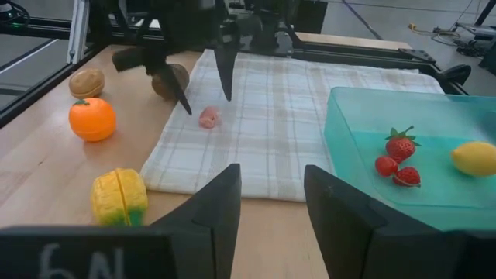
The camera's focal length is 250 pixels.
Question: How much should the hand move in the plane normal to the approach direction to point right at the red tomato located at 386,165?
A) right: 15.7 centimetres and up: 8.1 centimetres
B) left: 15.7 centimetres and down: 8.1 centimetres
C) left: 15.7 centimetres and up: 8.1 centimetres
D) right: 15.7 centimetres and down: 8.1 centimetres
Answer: D)

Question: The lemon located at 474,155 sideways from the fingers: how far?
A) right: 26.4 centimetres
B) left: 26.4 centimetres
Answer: A)

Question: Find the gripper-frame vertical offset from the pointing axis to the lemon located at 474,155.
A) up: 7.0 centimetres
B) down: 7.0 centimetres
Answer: B)

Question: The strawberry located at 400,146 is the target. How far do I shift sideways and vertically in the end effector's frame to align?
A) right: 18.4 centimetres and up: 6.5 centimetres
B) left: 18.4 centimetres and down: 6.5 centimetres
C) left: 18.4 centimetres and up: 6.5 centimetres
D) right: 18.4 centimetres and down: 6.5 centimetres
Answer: D)

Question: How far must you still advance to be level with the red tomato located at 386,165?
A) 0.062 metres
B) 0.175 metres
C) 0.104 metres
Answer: B)

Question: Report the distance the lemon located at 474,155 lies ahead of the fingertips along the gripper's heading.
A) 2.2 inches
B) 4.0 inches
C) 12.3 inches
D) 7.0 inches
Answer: D)

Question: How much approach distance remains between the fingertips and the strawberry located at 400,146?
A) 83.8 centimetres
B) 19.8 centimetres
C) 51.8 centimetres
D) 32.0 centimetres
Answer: B)

